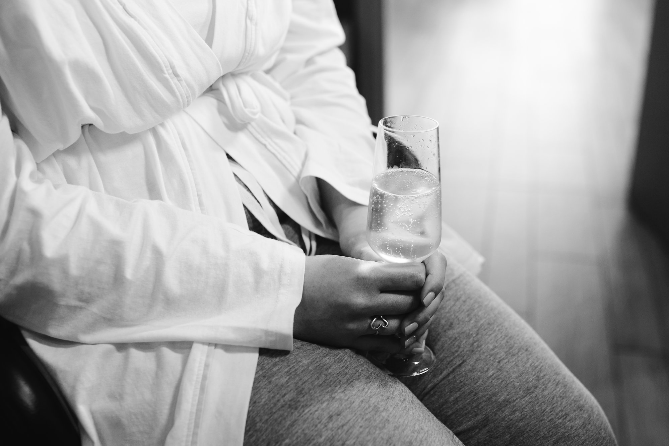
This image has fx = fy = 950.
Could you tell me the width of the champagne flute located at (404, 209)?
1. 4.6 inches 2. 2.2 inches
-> 2
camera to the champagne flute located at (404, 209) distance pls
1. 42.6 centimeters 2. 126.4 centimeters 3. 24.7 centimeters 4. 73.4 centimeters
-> 4
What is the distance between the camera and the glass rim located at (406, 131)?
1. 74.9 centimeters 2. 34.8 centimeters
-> 1
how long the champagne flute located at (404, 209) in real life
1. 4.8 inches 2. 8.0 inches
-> 2
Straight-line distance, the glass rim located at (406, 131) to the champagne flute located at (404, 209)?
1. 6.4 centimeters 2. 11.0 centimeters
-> 1
